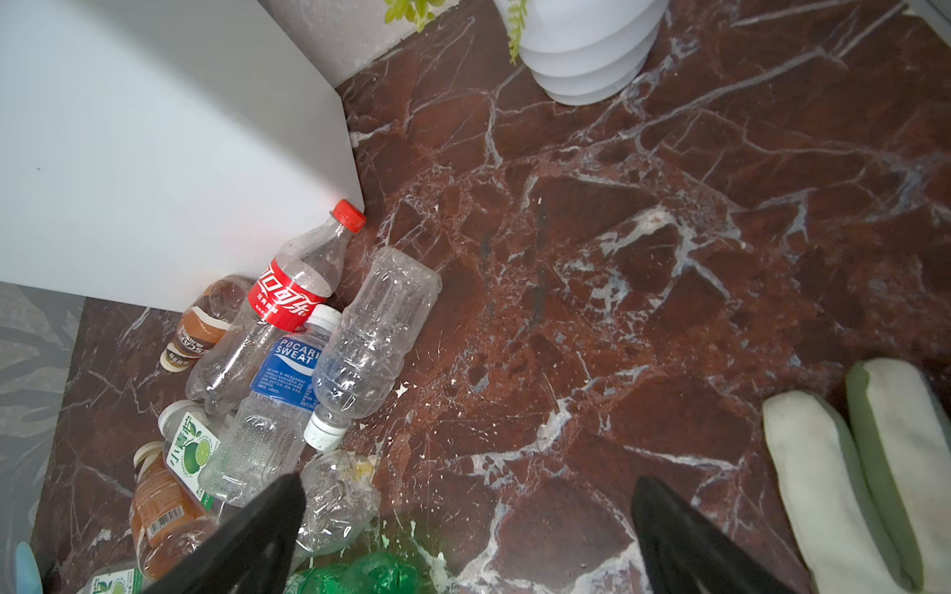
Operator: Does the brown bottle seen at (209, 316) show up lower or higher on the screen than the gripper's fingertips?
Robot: higher
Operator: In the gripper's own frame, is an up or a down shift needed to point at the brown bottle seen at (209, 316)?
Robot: down
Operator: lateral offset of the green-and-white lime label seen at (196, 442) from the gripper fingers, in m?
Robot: 0.266 m to the left
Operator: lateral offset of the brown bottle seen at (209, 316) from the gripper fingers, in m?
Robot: 0.257 m to the left
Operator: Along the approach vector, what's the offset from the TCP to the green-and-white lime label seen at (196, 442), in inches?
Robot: 7.2 in
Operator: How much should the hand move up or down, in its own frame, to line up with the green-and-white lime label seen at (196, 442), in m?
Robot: 0.185 m down
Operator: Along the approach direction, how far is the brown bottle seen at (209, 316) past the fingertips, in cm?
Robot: 24.3 cm
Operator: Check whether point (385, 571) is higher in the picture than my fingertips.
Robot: no
